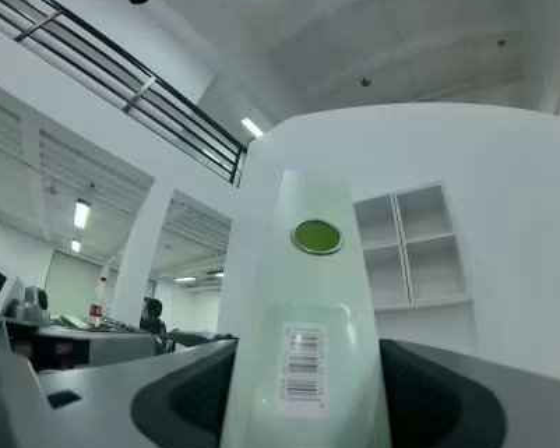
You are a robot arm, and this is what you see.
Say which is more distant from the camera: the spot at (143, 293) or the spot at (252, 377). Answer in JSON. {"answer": "spot at (143, 293)"}
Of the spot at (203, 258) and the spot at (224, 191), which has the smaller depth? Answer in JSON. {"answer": "spot at (224, 191)"}
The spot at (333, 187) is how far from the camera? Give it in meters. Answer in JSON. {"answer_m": 0.17}
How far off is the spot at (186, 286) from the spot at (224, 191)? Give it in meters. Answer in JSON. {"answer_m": 4.87}
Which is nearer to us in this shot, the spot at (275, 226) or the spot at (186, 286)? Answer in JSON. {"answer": "spot at (275, 226)"}
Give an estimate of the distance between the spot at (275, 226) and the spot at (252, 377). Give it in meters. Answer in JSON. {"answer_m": 0.09}
